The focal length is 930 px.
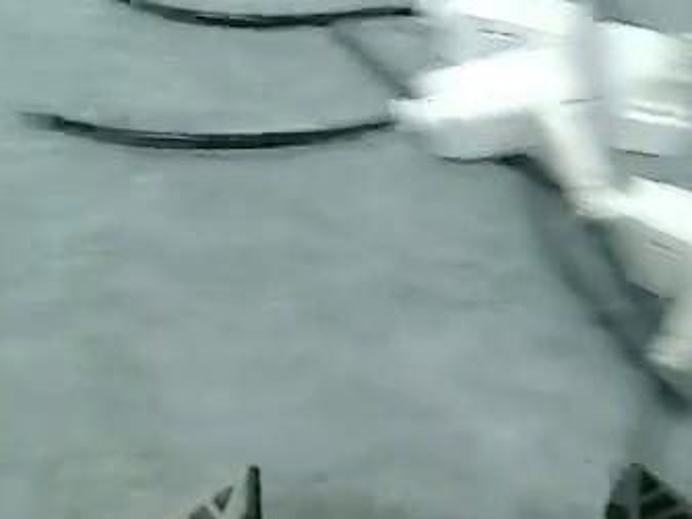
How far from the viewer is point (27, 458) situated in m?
0.220

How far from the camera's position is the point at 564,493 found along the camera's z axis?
23.9cm

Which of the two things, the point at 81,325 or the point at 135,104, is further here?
the point at 135,104

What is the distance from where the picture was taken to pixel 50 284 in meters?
0.260

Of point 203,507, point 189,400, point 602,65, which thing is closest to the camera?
point 203,507

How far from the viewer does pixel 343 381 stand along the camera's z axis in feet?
0.830

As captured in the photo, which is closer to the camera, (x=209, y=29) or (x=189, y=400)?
(x=189, y=400)

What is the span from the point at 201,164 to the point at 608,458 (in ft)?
0.517

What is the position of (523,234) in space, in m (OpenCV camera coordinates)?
(0.059, -0.008, 0.312)

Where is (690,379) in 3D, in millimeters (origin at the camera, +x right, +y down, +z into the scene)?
(103, 36, 276)

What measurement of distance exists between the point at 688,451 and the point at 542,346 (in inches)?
1.98

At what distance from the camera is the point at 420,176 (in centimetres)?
32.5

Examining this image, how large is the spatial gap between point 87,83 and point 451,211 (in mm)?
133

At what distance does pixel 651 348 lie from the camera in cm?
28.3

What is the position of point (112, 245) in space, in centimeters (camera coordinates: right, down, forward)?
(-6.9, -0.4, 27.5)

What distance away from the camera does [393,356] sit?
0.862 ft

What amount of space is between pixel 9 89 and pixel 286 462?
6.69 inches

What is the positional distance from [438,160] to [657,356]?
0.340 feet

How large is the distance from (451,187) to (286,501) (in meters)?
0.141

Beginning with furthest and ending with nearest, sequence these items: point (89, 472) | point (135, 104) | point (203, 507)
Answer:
1. point (135, 104)
2. point (89, 472)
3. point (203, 507)

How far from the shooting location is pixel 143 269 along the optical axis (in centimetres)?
27.1

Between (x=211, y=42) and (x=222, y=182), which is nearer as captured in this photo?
(x=222, y=182)

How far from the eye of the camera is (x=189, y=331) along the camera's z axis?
25.6cm
